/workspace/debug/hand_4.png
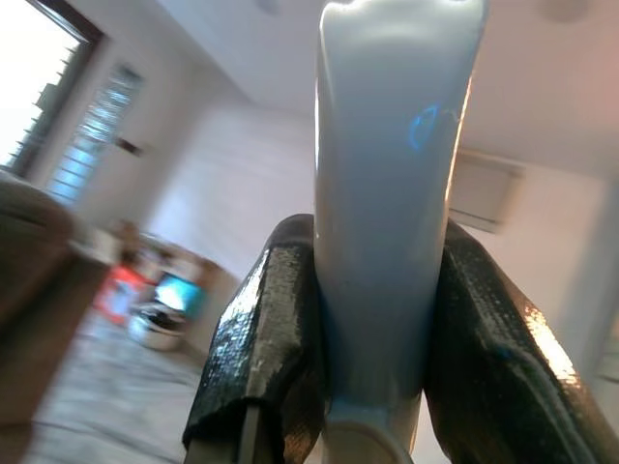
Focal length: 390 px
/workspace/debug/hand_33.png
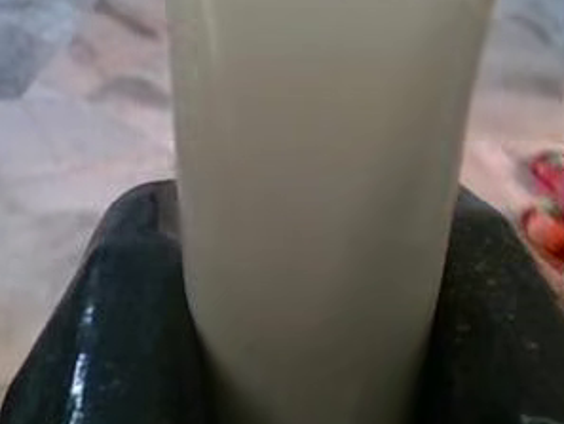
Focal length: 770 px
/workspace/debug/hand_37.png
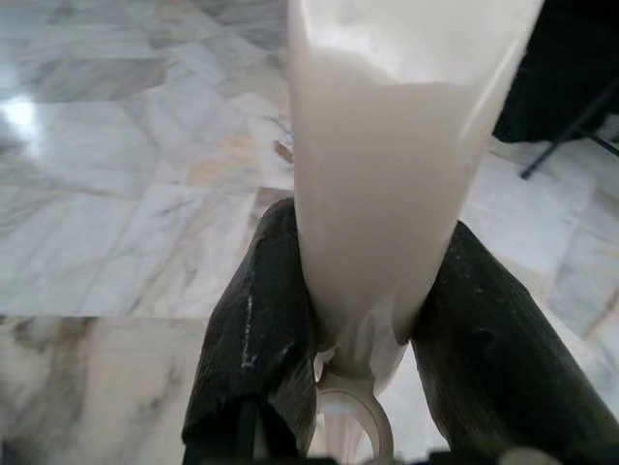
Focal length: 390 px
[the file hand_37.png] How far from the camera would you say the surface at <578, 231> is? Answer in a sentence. The z-distance from the camera to the surface at <578, 231> is 1.037 m.
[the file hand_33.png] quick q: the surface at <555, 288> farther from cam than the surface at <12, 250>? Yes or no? no
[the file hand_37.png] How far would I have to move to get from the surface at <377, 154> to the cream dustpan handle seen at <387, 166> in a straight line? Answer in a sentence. The real-world distance between the surface at <377, 154> and the cream dustpan handle seen at <387, 166> is approximately 0.003 m.
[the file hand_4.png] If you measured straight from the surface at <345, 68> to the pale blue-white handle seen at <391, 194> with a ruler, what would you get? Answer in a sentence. A string stretched from the surface at <345, 68> to the pale blue-white handle seen at <391, 194> would measure 0.022 m.
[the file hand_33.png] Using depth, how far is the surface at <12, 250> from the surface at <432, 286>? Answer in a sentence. The distance from the surface at <12, 250> to the surface at <432, 286> is 1.065 m.
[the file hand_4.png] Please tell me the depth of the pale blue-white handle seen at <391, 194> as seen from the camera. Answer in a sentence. The distance between the lens and the pale blue-white handle seen at <391, 194> is 0.059 m.
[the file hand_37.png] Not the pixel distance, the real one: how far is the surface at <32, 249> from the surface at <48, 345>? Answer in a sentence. The distance separating the surface at <32, 249> and the surface at <48, 345> is roughly 0.251 m.
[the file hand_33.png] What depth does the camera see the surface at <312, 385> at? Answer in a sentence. The range from the camera to the surface at <312, 385> is 0.062 m.
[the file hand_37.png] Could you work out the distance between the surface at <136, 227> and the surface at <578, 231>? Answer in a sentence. The vector from the surface at <136, 227> to the surface at <578, 231> has a length of 1.153 m.
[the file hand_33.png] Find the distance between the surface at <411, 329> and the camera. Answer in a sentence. Relative to the camera, the surface at <411, 329> sits at a depth of 0.062 m.
